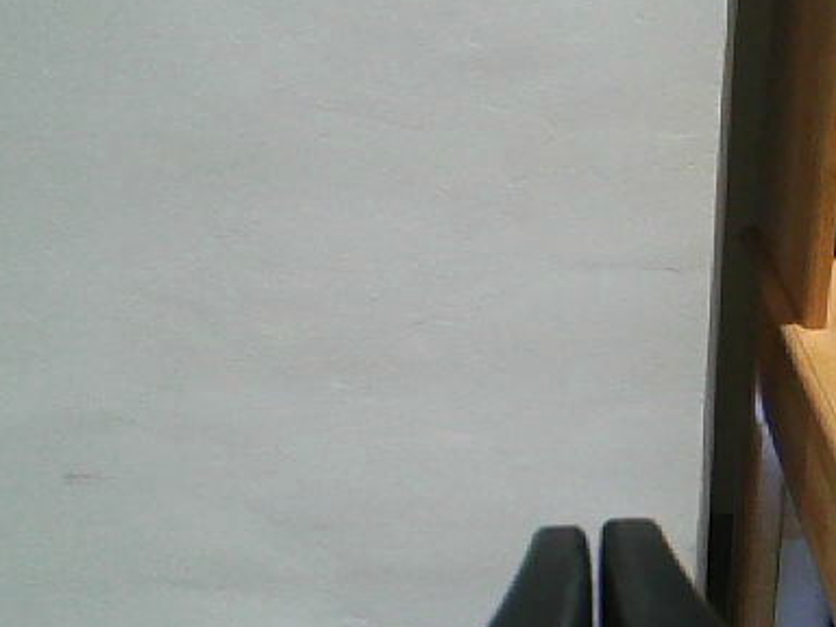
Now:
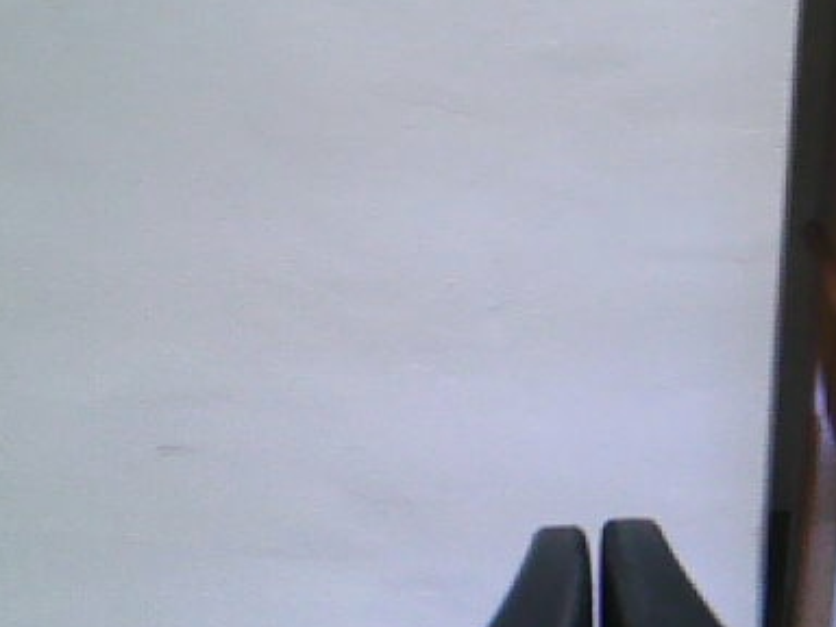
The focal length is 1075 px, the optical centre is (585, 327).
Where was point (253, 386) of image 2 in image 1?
[165, 407]
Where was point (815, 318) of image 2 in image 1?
[753, 327]
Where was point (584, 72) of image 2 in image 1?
[506, 76]
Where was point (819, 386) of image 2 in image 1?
[758, 395]
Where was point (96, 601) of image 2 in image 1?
out of view
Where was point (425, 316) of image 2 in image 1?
[346, 331]
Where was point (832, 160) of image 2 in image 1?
[767, 163]
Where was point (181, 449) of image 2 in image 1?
[90, 474]
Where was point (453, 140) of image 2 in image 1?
[371, 147]
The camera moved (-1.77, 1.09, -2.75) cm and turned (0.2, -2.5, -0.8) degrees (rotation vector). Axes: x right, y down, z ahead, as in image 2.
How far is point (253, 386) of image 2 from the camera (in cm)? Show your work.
Same point in image 1: (165, 407)
Lens distortion: small
With the camera's turn undone = (165, 407) rotated by (-0.2, 2.5, 0.8) degrees = (217, 404)
Parallax in x = 217 - 253 = -36 px
Pixels from centre = 217 - 585 = -368 px
Depth = (focal length · move right - pixels from centre · move ahead) / parallax = (1075 · (-1.77) - (-368) · (-2.75)) / (-36) = (-1902.75 - 1012) / (-36) = -2914.75 / (-36) = 81.0 cm
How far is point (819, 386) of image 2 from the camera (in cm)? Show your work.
Same point in image 1: (758, 395)
Lens distortion: small
With the camera's turn undone = (758, 395) rotated by (-0.2, 2.5, 0.8) degrees = (806, 402)
Parallax in y = 402 - 386 = 16 px
Pixels from centre = 402 - 327 = 75 px
Depth = (focal length · move down - pixels from centre · move ahead) / parallax = (1075 · 1.09 - 75 · (-2.75)) / 16 = (1171.75 - (-206.25)) / 16 = 1378 / 16 = 86.1 cm
